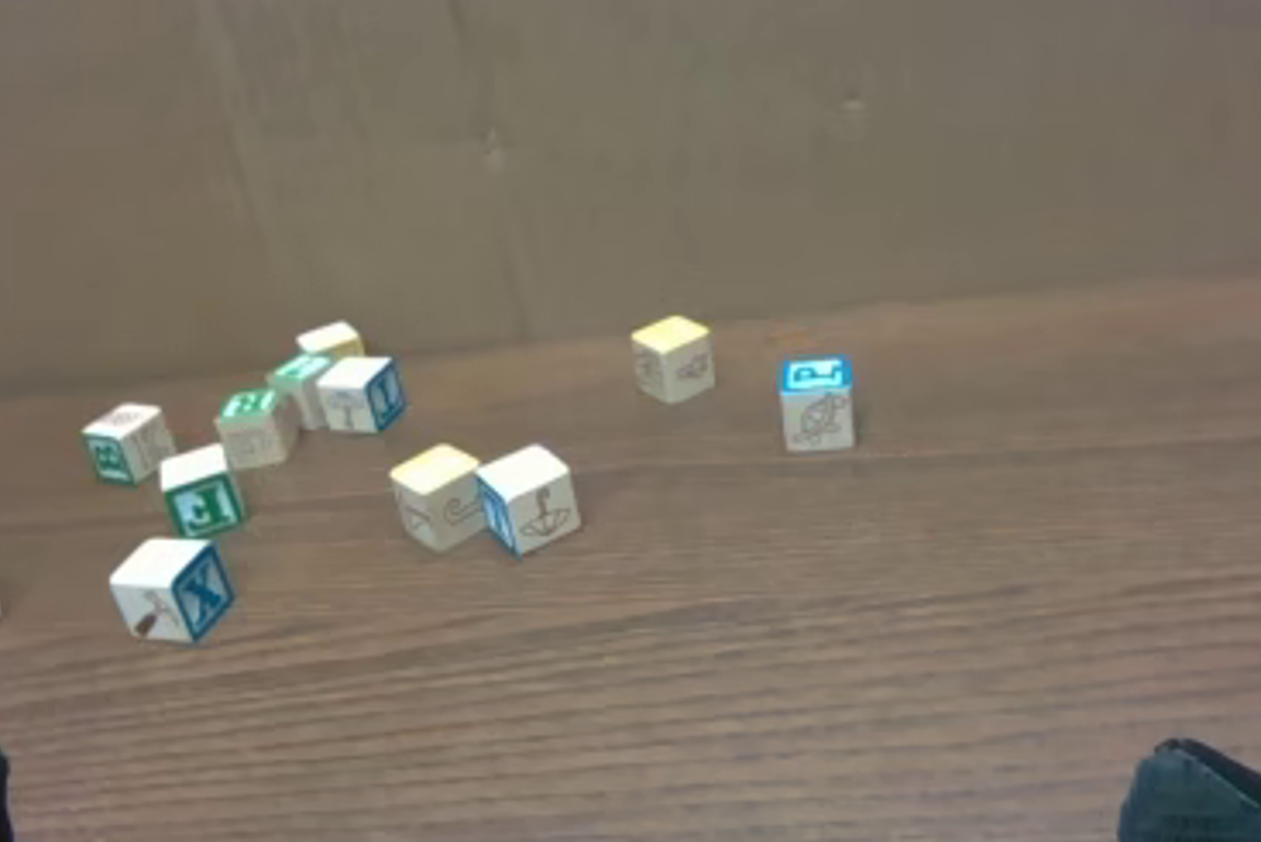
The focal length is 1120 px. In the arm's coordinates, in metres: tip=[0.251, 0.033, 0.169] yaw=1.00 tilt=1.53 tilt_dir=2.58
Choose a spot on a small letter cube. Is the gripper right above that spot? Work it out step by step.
Small letter cube: at (434, 479)
Spot straight below the gripper: below the image
Error right in the image ≈ -0.098 m
Error up in the image ≈ 0.328 m
Image right, in the arm's axes = (cos(yaw), sin(yaw)) = (cos(1.00), sin(1.00)) = (0.540, 0.841)
Image up, in the arm's axes = (-sin(yaw), cos(yaw)) = (-0.841, 0.540)
Move = error right × image right + error up × image up = -0.098 × (0.540, 0.841) + 0.328 × (-0.841, 0.540) = (-0.329, 0.095) m
Goal = tip + move = (0.251, 0.033) + (-0.329, 0.095) = (-0.078, 0.128) m
Length of the move = √((-0.329)² + 0.095²) = 0.342 m
Lined up (within 0.02 m)? 0.342 ≥ 0.02, so no
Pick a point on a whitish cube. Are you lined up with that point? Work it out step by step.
Whitish cube: at (530, 513)
Spot straight below the gripper: below the image
Error right in the image ≈ -0.058 m
Error up in the image ≈ 0.311 m
Image right, in the arm's axes = (cos(yaw), sin(yaw)) = (cos(1.00), sin(1.00)) = (0.540, 0.841)
Image up, in the arm's axes = (-sin(yaw), cos(yaw)) = (-0.841, 0.540)
Move = error right × image right + error up × image up = -0.058 × (0.540, 0.841) + 0.311 × (-0.841, 0.540) = (-0.293, 0.119) m
Goal = tip + move = (0.251, 0.033) + (-0.293, 0.119) = (-0.042, 0.152) m
Length of the move = √((-0.293)² + 0.119²) = 0.316 m
Lined up (within 0.02 m)? 0.316 ≥ 0.02, so no
